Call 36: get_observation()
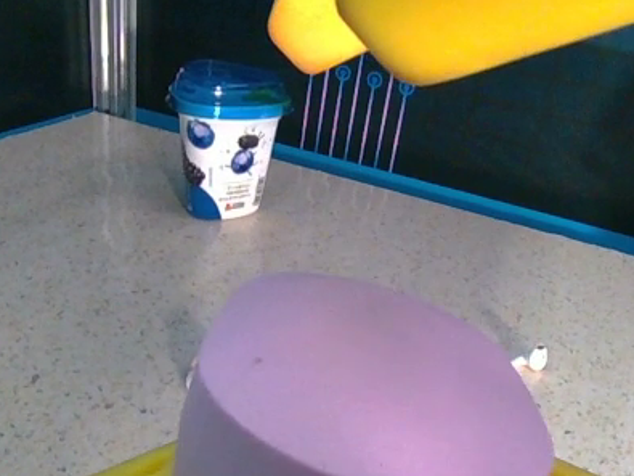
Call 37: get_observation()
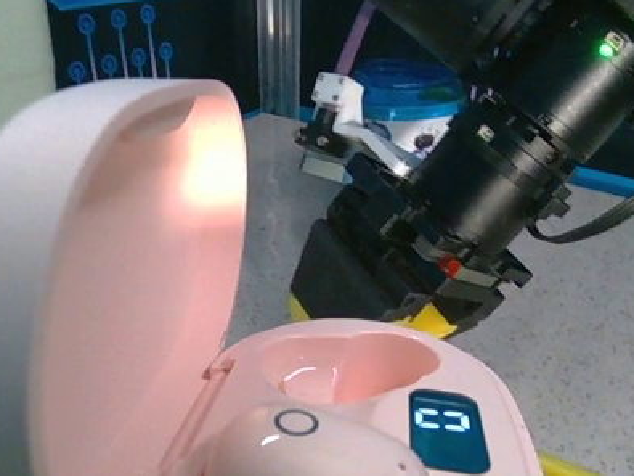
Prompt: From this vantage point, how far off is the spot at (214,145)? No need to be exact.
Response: 81 mm

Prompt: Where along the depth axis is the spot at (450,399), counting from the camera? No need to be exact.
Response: 73 mm

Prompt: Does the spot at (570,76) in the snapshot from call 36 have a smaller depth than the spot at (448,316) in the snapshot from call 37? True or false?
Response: false

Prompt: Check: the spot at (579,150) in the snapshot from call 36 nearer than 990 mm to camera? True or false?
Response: true

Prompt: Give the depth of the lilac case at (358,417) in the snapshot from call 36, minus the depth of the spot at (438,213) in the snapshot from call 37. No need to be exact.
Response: -212 mm

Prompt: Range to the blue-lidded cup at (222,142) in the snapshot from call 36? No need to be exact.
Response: 481 mm

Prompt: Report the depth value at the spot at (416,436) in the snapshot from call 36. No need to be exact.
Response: 56 mm

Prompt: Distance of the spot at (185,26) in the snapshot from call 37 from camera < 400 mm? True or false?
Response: false

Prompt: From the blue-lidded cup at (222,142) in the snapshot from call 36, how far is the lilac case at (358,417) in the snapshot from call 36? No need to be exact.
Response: 440 mm

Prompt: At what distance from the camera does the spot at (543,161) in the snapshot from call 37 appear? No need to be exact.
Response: 254 mm

